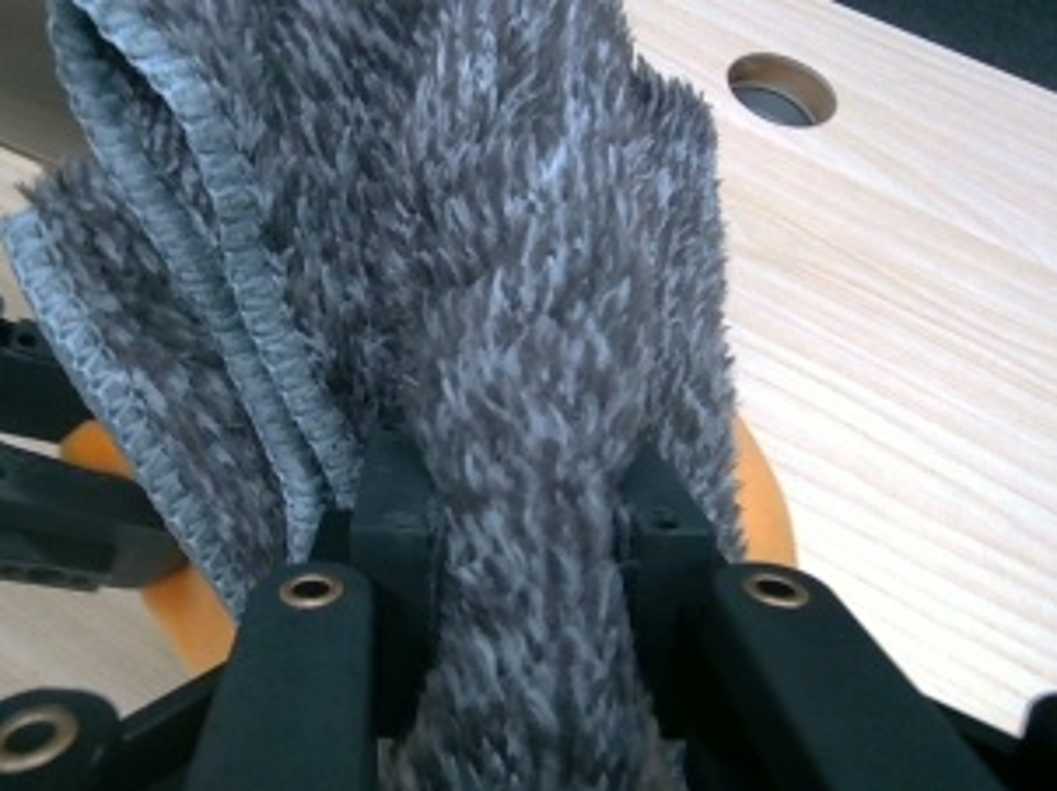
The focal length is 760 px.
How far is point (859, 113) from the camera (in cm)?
33.4
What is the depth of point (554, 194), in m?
0.08
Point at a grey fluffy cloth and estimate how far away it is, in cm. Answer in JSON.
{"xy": [481, 229], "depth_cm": 7.8}
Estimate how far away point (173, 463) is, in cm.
9.2
